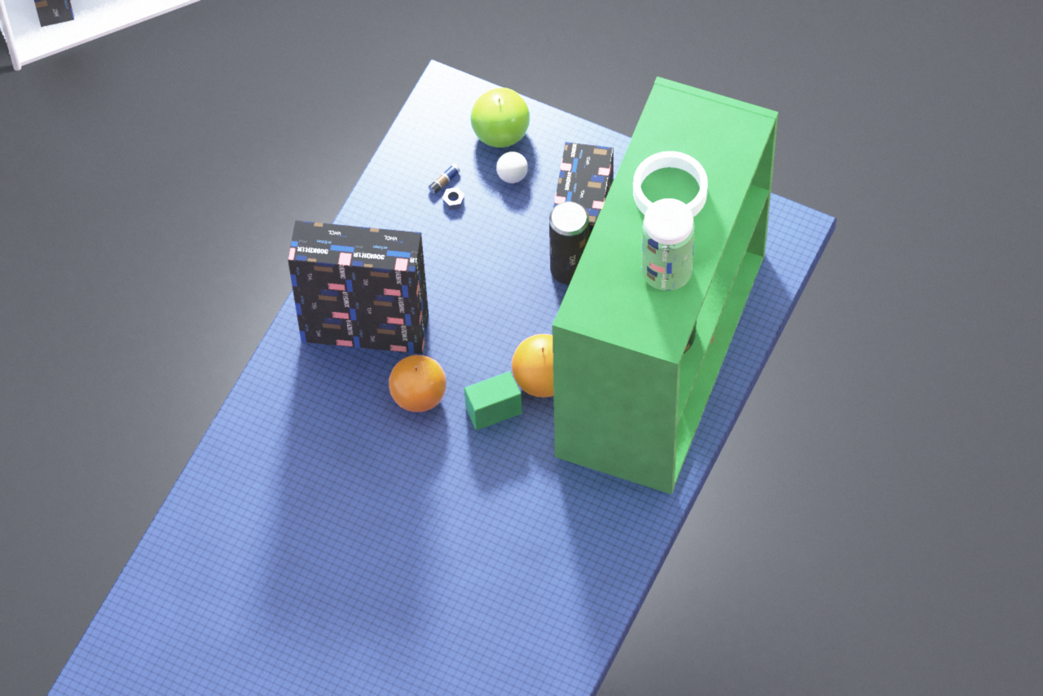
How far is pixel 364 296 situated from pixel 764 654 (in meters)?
1.055

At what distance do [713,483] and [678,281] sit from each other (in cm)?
116.0

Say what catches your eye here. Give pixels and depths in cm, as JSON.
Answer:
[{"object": "box", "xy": [359, 286], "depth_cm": 405.0}, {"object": "jar", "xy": [667, 244], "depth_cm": 373.5}]

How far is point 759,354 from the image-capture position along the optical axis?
4174mm

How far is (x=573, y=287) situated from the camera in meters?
3.832

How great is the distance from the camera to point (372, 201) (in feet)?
14.128

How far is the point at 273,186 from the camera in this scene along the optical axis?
521.5cm

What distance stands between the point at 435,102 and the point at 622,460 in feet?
2.124

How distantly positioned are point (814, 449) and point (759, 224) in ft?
2.805

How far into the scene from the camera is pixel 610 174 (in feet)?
13.983

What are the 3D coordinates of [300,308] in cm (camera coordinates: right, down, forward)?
(-29.0, -5.2, 411.9)

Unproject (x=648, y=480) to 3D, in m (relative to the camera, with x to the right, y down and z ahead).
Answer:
(0.164, 0.172, 4.064)

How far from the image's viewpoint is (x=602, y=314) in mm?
3812

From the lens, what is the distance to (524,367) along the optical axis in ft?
13.437

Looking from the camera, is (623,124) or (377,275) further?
(623,124)

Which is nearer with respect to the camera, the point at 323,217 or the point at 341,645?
the point at 341,645

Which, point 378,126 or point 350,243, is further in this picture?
point 378,126

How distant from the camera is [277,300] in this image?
510.6cm
